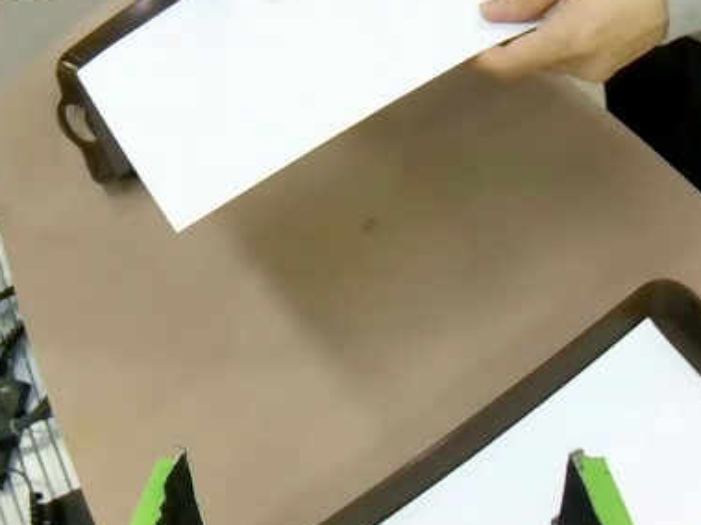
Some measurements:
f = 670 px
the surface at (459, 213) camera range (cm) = 57.2
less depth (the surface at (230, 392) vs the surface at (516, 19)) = surface at (516, 19)
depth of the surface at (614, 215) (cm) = 52.8
